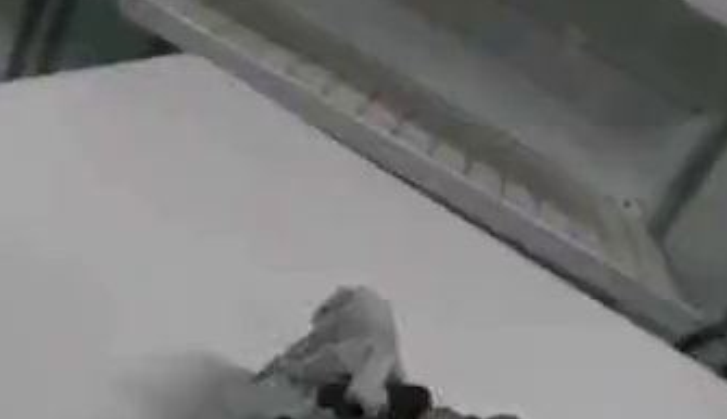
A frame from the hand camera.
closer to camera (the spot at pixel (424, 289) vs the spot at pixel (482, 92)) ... the spot at pixel (424, 289)
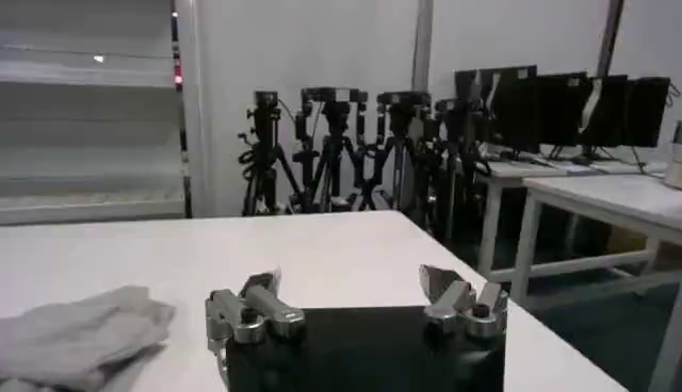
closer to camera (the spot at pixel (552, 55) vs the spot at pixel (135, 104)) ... the spot at pixel (135, 104)
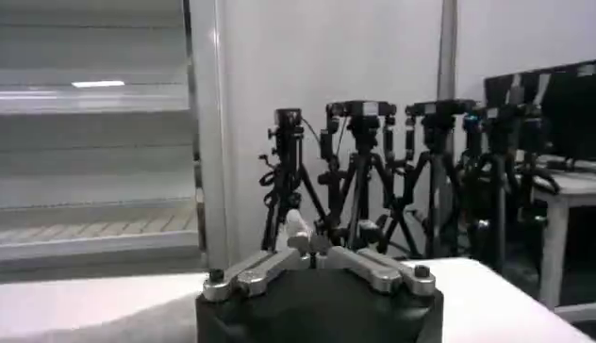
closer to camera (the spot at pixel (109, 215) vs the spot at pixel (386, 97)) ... the spot at pixel (109, 215)
